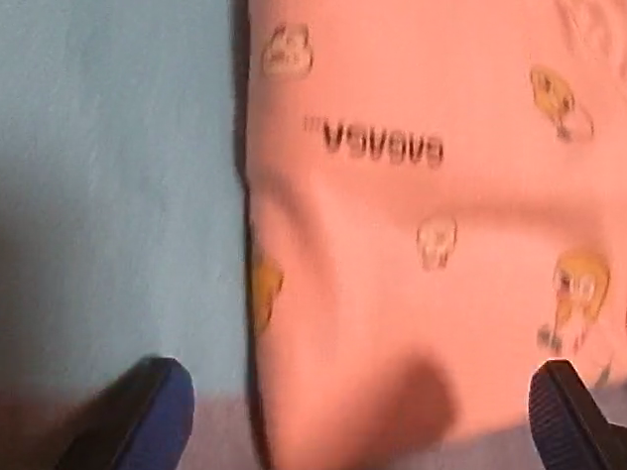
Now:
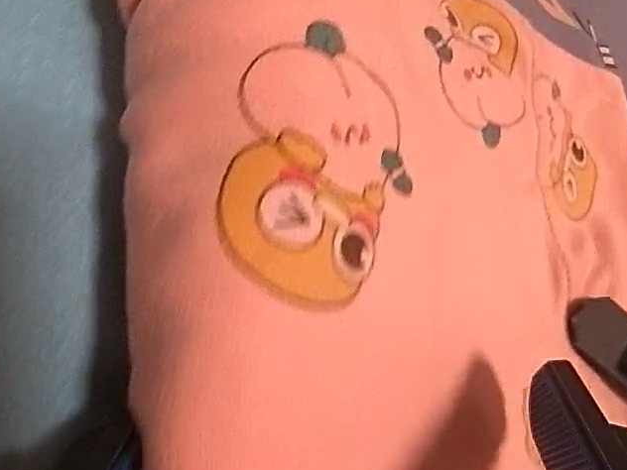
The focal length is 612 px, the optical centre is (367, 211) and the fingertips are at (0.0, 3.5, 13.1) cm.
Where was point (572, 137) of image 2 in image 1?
out of view
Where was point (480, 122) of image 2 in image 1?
out of view
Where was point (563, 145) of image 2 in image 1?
out of view
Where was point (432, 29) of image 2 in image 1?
out of view
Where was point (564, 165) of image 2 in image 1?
out of view
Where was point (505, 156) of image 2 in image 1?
out of view
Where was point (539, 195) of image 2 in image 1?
out of view
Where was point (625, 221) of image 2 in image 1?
[613, 6]
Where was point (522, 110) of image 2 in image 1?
out of view
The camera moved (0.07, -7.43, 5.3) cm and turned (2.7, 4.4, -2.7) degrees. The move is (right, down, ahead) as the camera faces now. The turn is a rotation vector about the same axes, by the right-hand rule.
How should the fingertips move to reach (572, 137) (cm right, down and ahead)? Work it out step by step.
Match in image 1: out of view, so can't triangulate
Estimated depth ~ 19.0 cm
Right of the camera ~ 6.7 cm
Down from the camera ~ -2.4 cm
Offset = (right, down, depth) - fingertips = (6.7, -2.4, 19.0) - (0.0, 3.5, 13.1) = (6.7, -5.9, 5.9) cm
If I closed now, would that point be between the fingertips? no
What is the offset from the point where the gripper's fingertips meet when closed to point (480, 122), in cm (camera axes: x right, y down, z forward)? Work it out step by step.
Match in image 1: out of view, so can't triangulate
Estimated depth ~ 14.8 cm
Right of the camera = (x - centre x) * depth / focal length = (480 - 367) * 14.8 / 612 = 2.7 cm
Down from the camera = (y - centre y) * depth / focal length = (122 - 211) * 14.8 / 612 = -2.2 cm
Offset = (right, down, depth) - fingertips = (2.7, -2.2, 14.8) - (0.0, 3.5, 13.1) = (2.7, -5.7, 1.7) cm
If I closed now, would that point be between the fingertips? no
